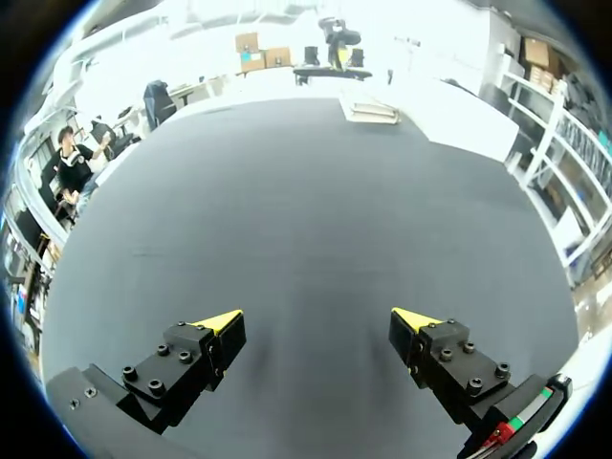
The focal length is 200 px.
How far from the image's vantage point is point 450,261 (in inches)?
8.24

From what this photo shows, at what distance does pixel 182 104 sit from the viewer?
1804 millimetres

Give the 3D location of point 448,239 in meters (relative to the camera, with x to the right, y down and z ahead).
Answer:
(0.174, 0.002, 0.229)

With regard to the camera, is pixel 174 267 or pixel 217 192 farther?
pixel 217 192

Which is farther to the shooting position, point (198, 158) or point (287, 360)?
point (198, 158)

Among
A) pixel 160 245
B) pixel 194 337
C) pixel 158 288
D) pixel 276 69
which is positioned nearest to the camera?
pixel 194 337

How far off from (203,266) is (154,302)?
0.081m

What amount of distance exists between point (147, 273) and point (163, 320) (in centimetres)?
7.6

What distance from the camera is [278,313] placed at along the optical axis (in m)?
0.178

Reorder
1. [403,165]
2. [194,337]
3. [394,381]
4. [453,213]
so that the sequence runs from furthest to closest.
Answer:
[403,165], [453,213], [394,381], [194,337]

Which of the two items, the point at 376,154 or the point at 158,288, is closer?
the point at 158,288

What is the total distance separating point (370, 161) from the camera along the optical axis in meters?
0.329

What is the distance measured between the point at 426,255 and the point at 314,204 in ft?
0.512

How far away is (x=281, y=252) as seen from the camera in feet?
0.713

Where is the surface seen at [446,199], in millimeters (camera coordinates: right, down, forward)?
(210, -63, 277)

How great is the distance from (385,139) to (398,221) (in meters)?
0.246

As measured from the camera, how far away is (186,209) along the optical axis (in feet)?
0.851

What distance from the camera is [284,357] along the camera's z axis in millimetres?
154

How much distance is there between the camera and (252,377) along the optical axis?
14.0cm

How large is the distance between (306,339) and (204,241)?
169mm

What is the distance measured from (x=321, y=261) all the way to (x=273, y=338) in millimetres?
92

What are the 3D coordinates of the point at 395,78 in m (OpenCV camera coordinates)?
(0.287, -0.580, 0.529)

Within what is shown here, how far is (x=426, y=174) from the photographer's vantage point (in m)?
0.314
